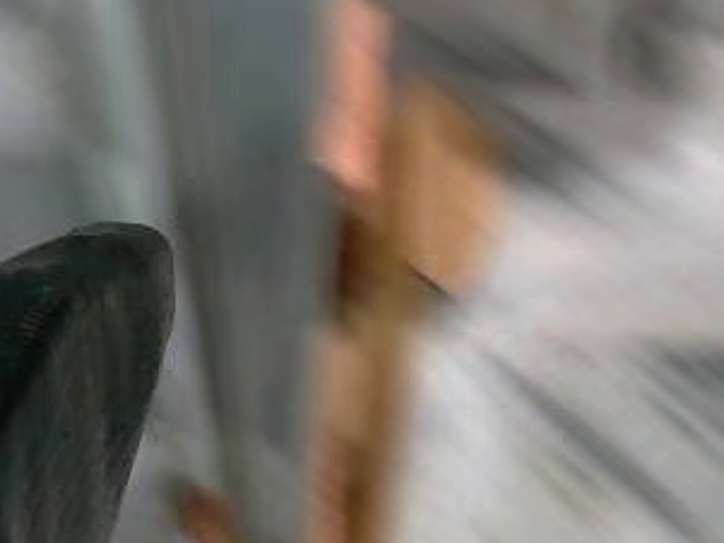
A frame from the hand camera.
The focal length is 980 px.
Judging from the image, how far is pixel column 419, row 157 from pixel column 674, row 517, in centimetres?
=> 39.2
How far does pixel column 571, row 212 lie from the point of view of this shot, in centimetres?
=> 98.9
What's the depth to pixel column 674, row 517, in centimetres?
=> 84.8
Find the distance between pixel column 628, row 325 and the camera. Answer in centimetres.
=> 93.0
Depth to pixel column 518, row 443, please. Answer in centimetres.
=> 87.0
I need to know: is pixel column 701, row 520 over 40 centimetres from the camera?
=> yep
